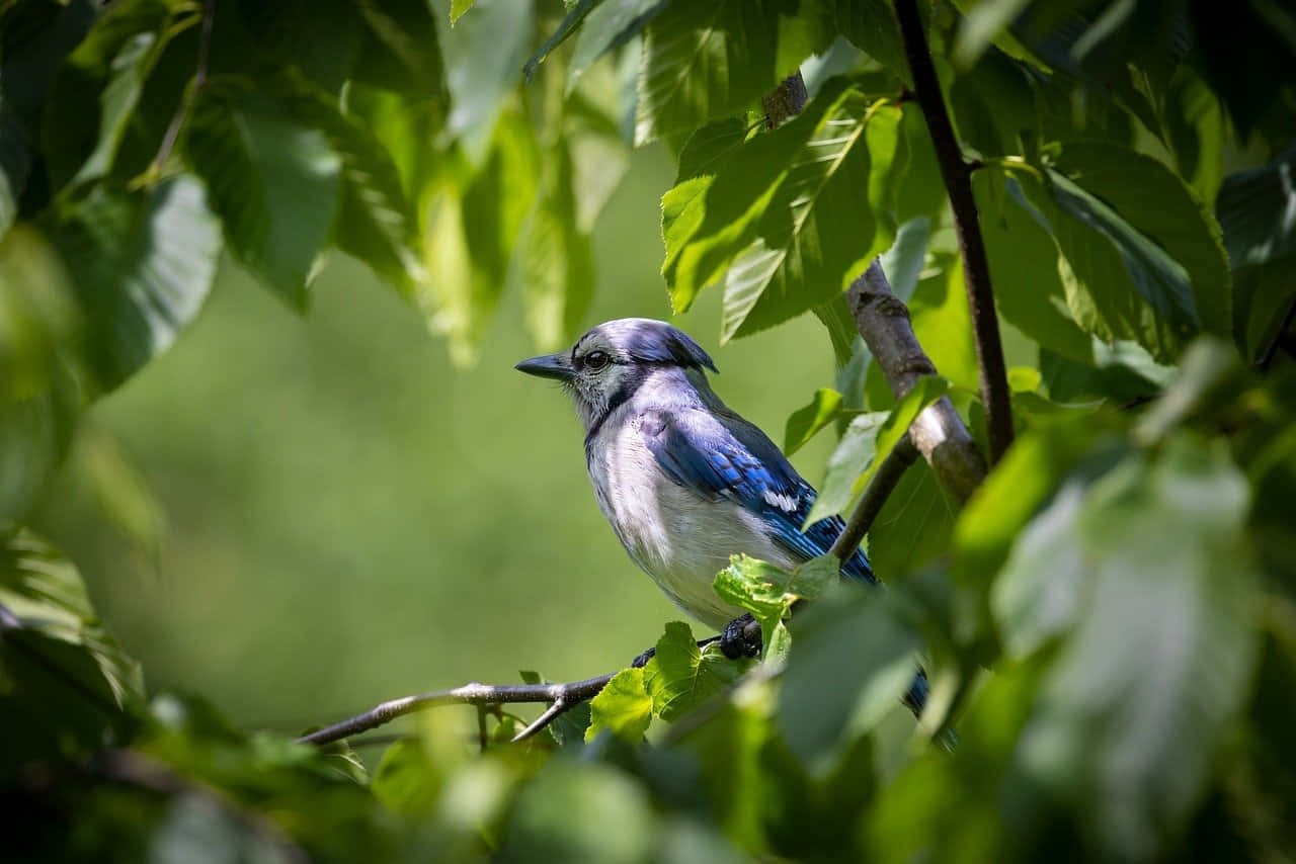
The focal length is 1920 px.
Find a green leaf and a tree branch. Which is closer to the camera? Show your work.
Green leaf: pixel (791, 211), depth ≈ 74.7 cm
Tree branch: pixel (481, 698), depth ≈ 83.9 cm
Compare the depths: 74.7 < 83.9
Answer: green leaf
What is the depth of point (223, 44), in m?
0.717
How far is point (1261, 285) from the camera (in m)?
0.827
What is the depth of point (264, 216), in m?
0.692
